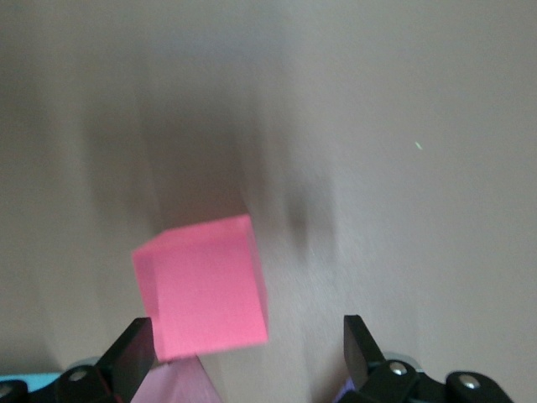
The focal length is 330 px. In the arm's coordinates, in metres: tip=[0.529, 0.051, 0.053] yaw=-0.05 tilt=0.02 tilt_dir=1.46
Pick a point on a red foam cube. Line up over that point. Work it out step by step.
Red foam cube: at (205, 290)
Going straight down, the gripper lands at: (249, 318)
Offset right in the image ≈ -0.022 m
Offset up in the image ≈ 0.015 m
Image right, in the arm's axes = (cos(yaw), sin(yaw)) = (cos(-0.05), sin(-0.05)) = (0.999, -0.050)
Image up, in the arm's axes = (-sin(yaw), cos(yaw)) = (0.050, 0.999)
Move = offset right * image right + offset up * image up = -0.022 * (0.999, -0.050) + 0.015 * (0.050, 0.999) = (-0.021, 0.016) m
Target = tip + move = (0.529, 0.051) + (-0.021, 0.016) = (0.508, 0.067) m
Distance to move = sqrt((-0.021)^2 + 0.016^2) = 0.026 m
Lined up already (within 0.02 m)? 0.026 >= 0.02, so no
